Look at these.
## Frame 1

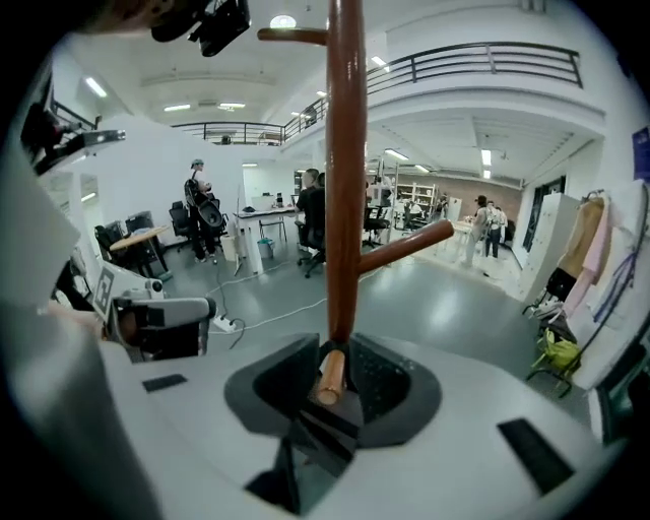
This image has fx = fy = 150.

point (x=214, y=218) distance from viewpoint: 91 inches.
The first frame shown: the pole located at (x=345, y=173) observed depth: 4 inches.
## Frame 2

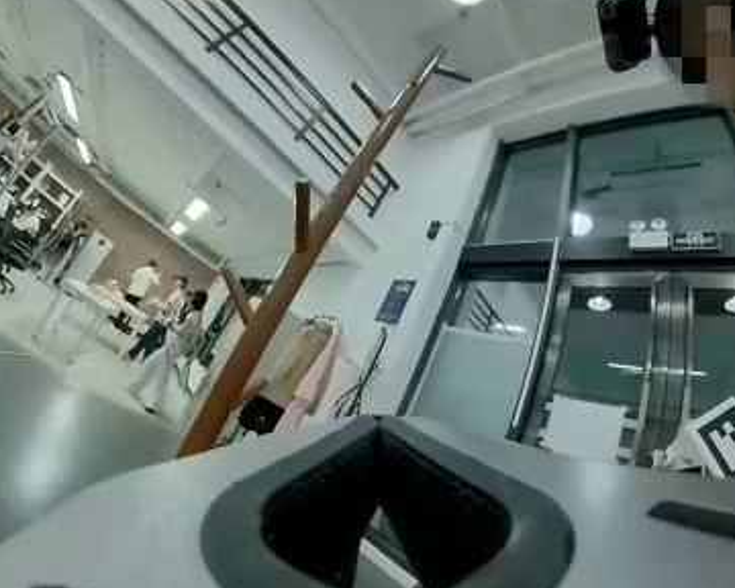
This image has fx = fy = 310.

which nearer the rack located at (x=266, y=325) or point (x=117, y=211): The rack located at (x=266, y=325).
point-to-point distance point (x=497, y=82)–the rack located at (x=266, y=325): 177 inches.
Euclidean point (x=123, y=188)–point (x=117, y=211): 22 inches.
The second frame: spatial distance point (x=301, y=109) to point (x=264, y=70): 25 inches.
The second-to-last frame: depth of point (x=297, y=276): 86 inches.
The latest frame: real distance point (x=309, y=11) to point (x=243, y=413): 198 inches.
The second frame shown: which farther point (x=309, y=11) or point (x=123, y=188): Point (x=123, y=188).
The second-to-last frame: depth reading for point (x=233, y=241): 89 inches.
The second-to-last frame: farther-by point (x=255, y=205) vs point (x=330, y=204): 80 inches.
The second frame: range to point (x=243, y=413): 100 inches.
